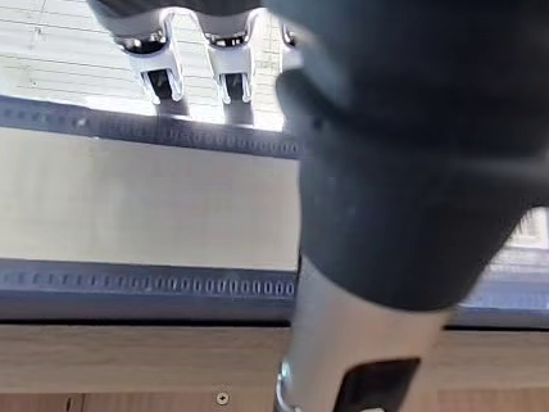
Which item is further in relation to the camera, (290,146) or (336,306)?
(290,146)

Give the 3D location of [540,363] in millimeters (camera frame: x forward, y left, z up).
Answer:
(114, -80, -47)

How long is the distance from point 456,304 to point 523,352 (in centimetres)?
6.6

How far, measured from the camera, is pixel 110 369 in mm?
99

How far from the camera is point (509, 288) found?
104 millimetres

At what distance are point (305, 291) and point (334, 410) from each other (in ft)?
0.100

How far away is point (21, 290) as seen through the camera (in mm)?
92

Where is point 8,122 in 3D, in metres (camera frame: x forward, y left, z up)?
(0.099, 0.067, 0.021)

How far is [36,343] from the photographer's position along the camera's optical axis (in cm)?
9.7

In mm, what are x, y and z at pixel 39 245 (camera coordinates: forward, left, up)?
(96, 57, -10)

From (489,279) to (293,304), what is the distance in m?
0.055

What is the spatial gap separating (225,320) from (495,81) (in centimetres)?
8.7

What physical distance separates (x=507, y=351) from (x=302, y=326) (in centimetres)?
7.4

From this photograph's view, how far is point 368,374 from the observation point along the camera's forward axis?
76 mm

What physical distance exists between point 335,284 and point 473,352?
0.074m

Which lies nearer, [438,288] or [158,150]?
[438,288]

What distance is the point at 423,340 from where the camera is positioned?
0.074 metres

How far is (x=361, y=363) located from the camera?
0.074m

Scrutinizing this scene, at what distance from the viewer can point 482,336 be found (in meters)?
0.114

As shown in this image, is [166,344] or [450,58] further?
[166,344]

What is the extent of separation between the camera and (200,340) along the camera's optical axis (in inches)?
4.02

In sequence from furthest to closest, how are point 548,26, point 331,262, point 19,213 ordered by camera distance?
1. point 19,213
2. point 331,262
3. point 548,26

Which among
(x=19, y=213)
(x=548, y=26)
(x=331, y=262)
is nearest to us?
(x=548, y=26)
